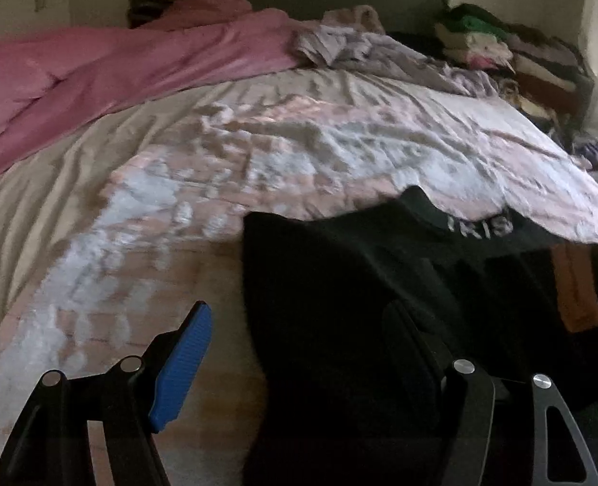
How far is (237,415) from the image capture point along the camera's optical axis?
13.5cm

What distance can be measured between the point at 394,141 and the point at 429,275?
0.819ft

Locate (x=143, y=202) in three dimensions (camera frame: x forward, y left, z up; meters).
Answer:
(0.256, 0.150, 0.038)

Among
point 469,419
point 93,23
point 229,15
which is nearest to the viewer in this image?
point 469,419

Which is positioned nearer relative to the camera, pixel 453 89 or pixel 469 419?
pixel 469 419

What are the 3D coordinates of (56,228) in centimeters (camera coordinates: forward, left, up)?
(22.4, 24.5, 1.2)

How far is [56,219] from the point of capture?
23.6 cm

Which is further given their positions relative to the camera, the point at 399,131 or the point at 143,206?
the point at 399,131

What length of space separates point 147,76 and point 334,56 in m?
0.538

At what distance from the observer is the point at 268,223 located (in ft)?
0.621

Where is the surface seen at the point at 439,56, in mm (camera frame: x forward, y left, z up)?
(1351, -841, 1095)

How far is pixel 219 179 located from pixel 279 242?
149 mm

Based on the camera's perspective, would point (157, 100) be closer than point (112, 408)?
No

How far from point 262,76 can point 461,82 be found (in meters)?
0.616

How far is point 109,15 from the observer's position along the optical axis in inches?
52.40

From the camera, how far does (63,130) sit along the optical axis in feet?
1.398

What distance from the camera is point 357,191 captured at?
0.856 feet

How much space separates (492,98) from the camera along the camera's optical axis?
0.777m

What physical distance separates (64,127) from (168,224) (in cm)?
47.4

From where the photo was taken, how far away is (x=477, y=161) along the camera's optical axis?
1.203 ft

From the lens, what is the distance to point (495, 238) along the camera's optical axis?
233mm

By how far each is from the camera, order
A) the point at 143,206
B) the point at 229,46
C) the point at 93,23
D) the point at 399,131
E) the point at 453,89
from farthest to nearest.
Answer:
the point at 93,23 → the point at 453,89 → the point at 229,46 → the point at 399,131 → the point at 143,206

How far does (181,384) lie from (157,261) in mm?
143
